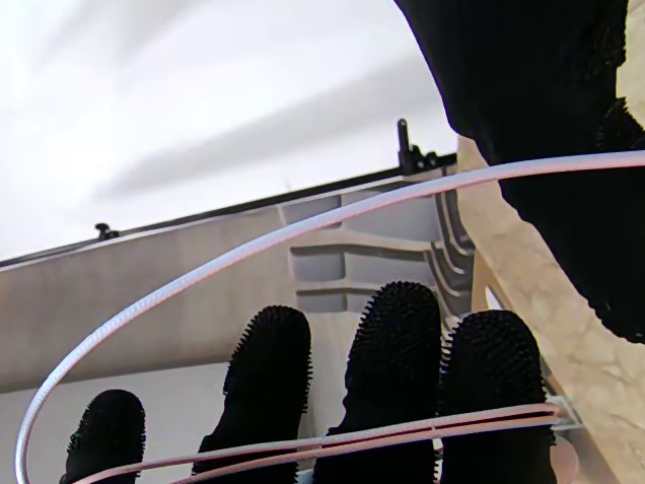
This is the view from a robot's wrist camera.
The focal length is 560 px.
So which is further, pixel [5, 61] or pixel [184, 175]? pixel [184, 175]
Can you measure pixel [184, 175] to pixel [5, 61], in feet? 1.9 ft
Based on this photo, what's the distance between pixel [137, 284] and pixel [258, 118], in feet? 2.6 ft
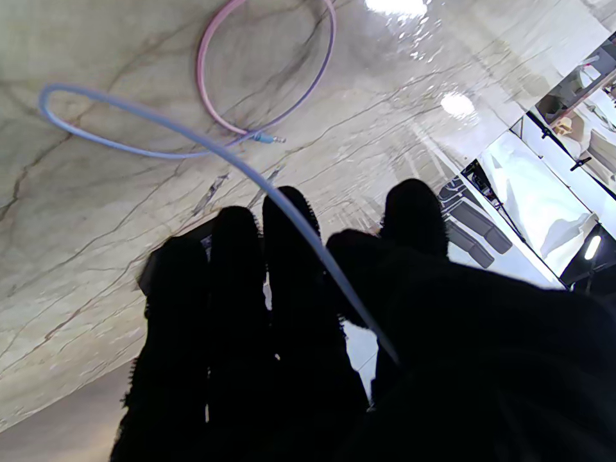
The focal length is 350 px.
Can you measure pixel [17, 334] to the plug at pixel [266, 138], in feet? 0.7 ft
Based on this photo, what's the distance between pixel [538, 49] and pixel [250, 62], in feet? 1.4 ft
